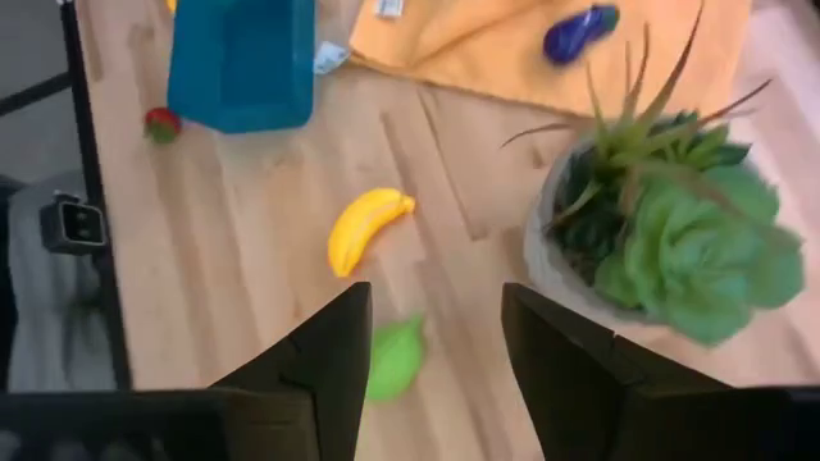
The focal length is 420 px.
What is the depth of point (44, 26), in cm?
51.7
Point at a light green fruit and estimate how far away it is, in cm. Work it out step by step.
Position in the image: (397, 354)
Edges: (391, 399), (401, 321)
Span in pixels = √((401 - 391)² + (399 - 321)²) = 79 px
Physical span ≈ 6.4 cm
Depth = focal length · physical span / span in pixels = 420 · 6.4 / 79 = 34.0 cm
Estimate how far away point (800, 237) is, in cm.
33.9
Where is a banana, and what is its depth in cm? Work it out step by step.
Position in the image: (379, 205)
Edges: (329, 259), (397, 191)
Span in pixels = √((397 - 329)² + (259 - 191)²) = 96 px
Physical span ≈ 8.6 cm
Depth = focal length · physical span / span in pixels = 420 · 8.6 / 96 = 37.6 cm
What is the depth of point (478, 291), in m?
0.373
